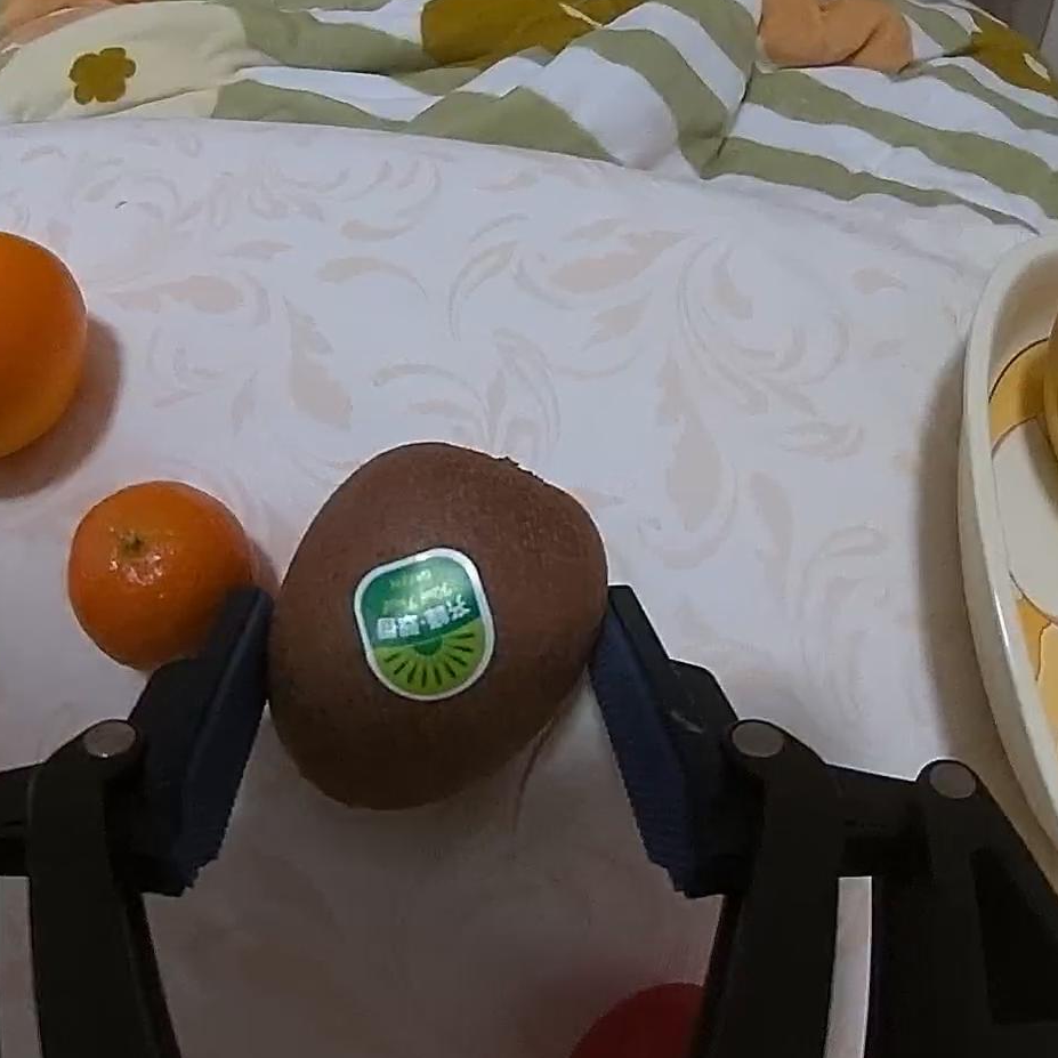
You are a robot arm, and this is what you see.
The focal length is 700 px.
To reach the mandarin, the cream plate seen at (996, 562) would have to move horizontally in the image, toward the left.
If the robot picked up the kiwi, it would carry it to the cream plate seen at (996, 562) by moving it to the right in the frame.
